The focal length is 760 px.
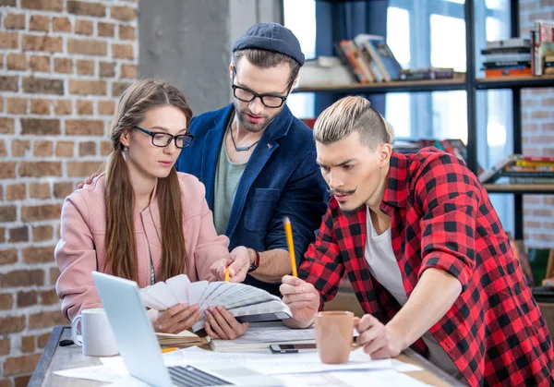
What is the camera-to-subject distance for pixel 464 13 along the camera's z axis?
11.9 feet

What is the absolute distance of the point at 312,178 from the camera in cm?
239

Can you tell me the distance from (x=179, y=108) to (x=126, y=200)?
0.97 ft

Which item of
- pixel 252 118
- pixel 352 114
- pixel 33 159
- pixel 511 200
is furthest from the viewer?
pixel 511 200

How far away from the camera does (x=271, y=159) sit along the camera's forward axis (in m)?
2.38

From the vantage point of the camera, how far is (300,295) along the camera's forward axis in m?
1.79

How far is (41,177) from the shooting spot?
3311 mm

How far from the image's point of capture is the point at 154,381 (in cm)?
135

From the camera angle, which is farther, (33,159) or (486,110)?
(486,110)

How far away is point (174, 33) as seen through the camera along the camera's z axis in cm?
359

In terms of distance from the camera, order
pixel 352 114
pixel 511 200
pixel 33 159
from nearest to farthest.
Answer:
1. pixel 352 114
2. pixel 33 159
3. pixel 511 200

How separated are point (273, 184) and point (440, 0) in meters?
2.20

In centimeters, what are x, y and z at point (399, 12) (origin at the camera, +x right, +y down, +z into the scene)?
(66, -98, 412)

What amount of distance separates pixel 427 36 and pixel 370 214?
2.39 meters

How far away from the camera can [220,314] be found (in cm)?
172

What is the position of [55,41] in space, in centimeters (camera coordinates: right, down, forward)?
(-98, -67, 334)

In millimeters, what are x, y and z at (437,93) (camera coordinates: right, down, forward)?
(880, -548, 4164)

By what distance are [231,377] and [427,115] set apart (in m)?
3.08

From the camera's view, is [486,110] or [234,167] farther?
[486,110]

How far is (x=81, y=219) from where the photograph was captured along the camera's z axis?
6.43 feet

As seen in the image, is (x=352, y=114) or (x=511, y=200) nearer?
(x=352, y=114)

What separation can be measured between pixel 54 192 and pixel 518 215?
2.23 m

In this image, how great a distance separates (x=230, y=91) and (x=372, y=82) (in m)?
0.78
